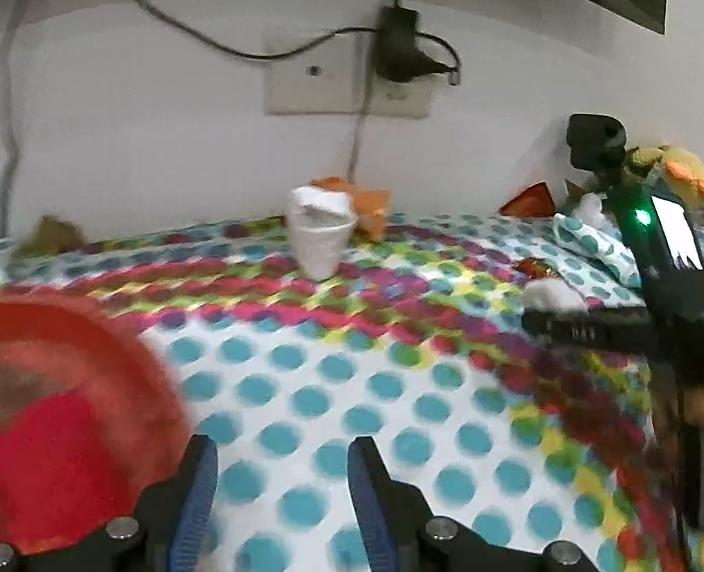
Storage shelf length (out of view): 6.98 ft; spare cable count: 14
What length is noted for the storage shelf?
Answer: 6.98 ft
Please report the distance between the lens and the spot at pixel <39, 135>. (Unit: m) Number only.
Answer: 0.307
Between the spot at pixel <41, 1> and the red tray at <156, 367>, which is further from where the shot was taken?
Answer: spot at pixel <41, 1>
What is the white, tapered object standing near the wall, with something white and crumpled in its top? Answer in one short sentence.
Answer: It looks like a white cup.
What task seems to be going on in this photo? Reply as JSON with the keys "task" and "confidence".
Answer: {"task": "robot grippers handling items on a table, possibly a red item in a red container", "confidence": "low"}
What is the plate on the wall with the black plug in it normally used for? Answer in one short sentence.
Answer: It is normally used to supply electricity to devices that are plugged in.
